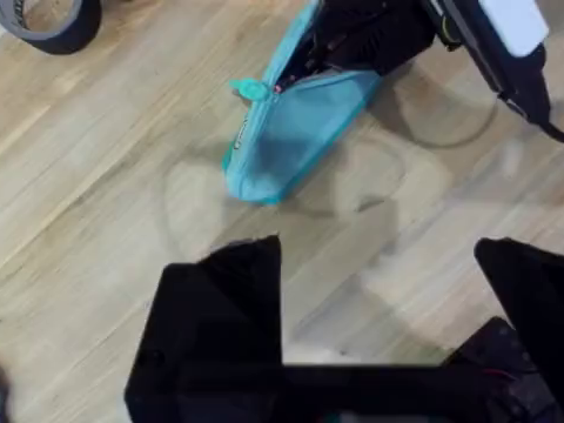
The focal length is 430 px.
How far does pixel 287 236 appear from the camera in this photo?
49.1 centimetres

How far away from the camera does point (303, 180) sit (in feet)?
1.60

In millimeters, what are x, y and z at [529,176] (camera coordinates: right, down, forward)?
(286, -40, 496)

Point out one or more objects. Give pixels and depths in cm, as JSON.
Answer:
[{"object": "bag", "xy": [286, 134], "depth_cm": 42.1}]

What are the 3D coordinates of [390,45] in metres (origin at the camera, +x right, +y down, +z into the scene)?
(0.090, -0.138, 0.357)

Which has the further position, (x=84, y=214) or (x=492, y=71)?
(x=84, y=214)

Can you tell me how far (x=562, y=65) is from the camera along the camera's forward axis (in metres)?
0.49

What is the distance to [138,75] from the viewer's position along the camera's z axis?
0.48m

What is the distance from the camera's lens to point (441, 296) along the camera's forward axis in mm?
501

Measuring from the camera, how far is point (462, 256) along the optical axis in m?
0.50

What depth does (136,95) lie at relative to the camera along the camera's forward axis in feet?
1.56

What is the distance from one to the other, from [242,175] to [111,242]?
18.2 cm

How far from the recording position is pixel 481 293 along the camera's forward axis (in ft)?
1.65

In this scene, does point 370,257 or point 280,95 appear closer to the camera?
point 280,95

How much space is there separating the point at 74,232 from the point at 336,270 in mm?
302

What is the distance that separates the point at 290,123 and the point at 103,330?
1.041 ft

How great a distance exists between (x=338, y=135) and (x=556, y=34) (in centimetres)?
27.4

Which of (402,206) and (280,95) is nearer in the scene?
(280,95)
